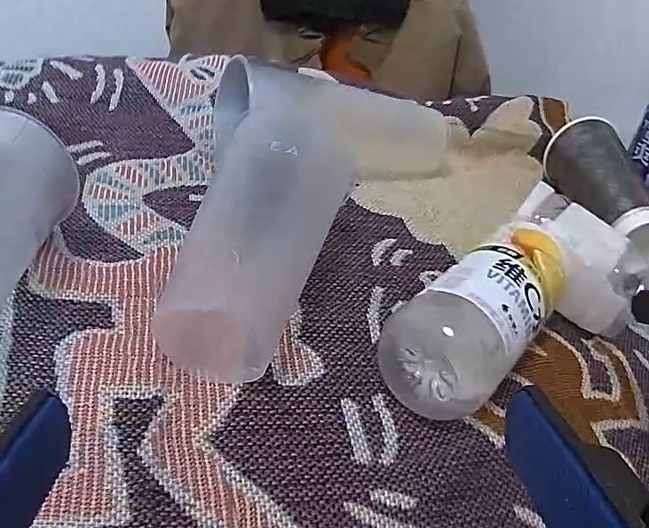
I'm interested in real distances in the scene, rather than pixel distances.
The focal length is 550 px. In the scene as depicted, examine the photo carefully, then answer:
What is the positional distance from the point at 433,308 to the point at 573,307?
144mm

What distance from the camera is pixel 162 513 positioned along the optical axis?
19.7 cm

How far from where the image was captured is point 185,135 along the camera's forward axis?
41.9 centimetres

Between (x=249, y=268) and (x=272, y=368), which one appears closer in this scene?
(x=249, y=268)

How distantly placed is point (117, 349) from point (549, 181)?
432mm

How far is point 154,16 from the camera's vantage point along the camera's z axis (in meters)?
1.515

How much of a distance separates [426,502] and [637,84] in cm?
121.0

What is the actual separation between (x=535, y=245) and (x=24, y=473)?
281 mm

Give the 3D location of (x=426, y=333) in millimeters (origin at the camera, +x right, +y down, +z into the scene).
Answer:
(47, 32, 247)

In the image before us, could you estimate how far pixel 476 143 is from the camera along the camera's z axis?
0.512 meters

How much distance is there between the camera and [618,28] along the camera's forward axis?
3.624ft

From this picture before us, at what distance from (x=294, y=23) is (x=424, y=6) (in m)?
0.247

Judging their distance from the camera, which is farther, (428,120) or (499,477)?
(428,120)

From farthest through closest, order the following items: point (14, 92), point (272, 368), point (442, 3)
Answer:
1. point (442, 3)
2. point (14, 92)
3. point (272, 368)

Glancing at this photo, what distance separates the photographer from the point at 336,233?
374mm

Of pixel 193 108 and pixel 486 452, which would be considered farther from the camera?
pixel 193 108

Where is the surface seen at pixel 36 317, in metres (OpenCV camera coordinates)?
(-0.149, 0.029, 0.255)

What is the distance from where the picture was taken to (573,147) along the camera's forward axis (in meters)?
0.462

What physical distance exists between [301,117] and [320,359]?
0.148 m

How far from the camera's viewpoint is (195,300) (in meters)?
0.226

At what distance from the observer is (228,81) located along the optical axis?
38.6cm

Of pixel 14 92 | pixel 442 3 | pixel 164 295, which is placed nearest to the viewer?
pixel 164 295

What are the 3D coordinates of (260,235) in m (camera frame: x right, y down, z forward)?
(-0.031, -0.014, 0.266)
